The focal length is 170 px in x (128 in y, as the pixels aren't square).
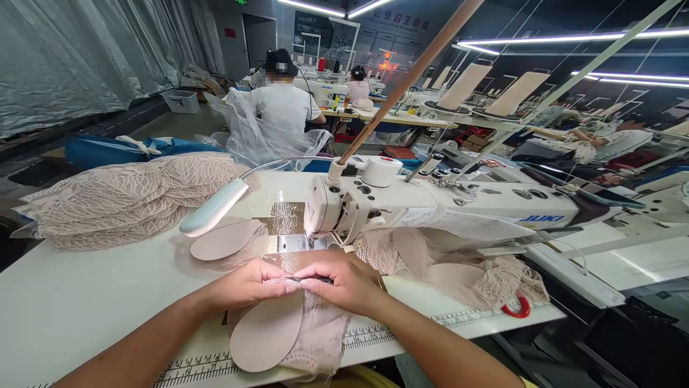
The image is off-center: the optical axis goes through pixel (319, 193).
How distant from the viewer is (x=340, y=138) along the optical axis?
234.7 cm

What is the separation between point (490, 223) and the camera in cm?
24.6

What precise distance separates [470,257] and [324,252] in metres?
0.312

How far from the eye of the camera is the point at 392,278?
32.0cm

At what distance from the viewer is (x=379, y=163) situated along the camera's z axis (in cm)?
19.5

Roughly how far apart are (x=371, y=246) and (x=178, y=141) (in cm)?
59.7

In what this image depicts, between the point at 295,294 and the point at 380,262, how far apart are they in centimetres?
17.4

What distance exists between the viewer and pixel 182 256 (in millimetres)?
285

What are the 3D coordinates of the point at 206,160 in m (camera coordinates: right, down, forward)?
(-0.251, -0.098, 0.373)

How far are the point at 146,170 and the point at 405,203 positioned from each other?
1.538 ft

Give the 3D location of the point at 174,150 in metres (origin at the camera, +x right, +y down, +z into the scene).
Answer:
(-0.392, -0.156, 0.453)

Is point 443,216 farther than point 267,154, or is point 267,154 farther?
point 267,154

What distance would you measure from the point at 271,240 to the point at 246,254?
5.7cm

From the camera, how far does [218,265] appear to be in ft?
0.934

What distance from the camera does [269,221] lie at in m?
0.378

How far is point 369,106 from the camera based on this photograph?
1461 millimetres

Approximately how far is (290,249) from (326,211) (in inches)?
8.16

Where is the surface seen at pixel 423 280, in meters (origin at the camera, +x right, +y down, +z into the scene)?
(0.202, 0.220, 0.323)

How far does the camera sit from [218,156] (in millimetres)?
398
